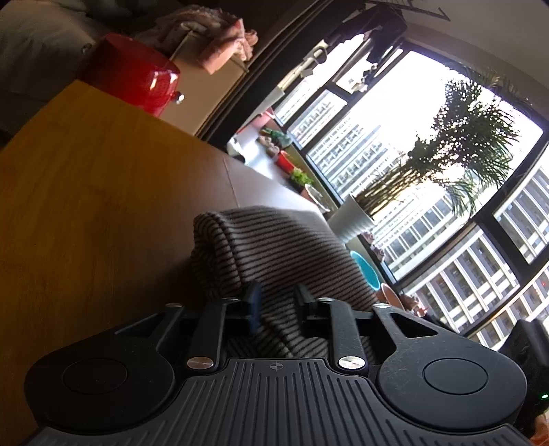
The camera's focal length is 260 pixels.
lens-to-pixel <319, 32> distance (meters)	1.1
pixel <298, 106> to pixel <331, 148> straight line (meters)	1.1
pixel <331, 148> camera depth (meters)	2.9
depth excess of pixel <298, 106> over pixel <387, 184> (meters)	1.6
pixel <393, 122> rearward offset from pixel <112, 37> (meters)	2.0
